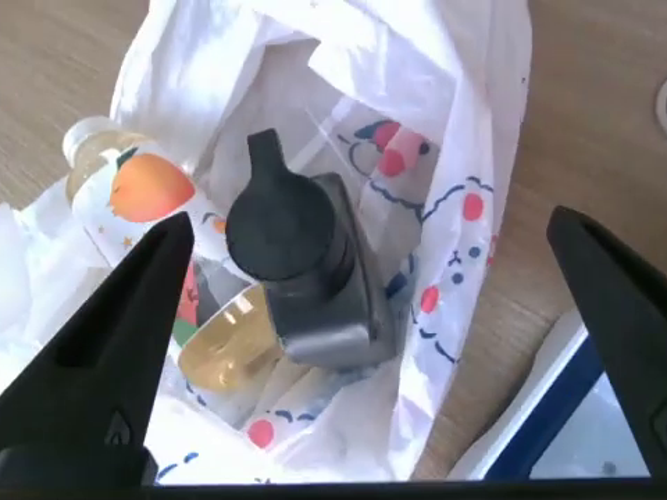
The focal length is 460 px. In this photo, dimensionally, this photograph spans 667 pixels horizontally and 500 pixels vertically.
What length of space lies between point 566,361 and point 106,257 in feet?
0.666

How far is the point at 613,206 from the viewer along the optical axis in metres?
0.233

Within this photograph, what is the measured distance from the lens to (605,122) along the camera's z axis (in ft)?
0.815

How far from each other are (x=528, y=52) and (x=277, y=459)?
22.2 cm

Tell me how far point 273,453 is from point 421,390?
59 millimetres

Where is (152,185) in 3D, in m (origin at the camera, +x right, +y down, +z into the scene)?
(-0.090, -0.032, 0.224)

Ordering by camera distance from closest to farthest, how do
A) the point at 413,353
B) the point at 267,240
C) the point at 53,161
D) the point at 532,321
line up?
1. the point at 267,240
2. the point at 413,353
3. the point at 532,321
4. the point at 53,161

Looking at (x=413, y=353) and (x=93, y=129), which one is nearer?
(x=413, y=353)

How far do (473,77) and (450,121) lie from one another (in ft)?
0.062

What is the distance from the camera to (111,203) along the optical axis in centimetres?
22.3

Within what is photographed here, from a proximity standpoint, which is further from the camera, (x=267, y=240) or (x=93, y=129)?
(x=93, y=129)

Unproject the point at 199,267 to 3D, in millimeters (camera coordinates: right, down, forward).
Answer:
(-60, 8, 203)

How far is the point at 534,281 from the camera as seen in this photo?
229mm

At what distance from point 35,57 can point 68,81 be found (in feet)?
0.163

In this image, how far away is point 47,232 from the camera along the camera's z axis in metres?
0.234

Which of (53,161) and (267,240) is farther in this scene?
(53,161)

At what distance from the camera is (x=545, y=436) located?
0.154 m

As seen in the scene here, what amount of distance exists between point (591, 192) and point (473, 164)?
10.8 centimetres

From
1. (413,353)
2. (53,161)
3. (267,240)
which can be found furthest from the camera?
(53,161)

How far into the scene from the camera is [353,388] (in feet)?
0.599

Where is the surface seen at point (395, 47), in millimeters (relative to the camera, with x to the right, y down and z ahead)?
(26, -85, 190)

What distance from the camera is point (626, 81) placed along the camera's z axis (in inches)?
9.98

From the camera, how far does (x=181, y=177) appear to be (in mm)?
232
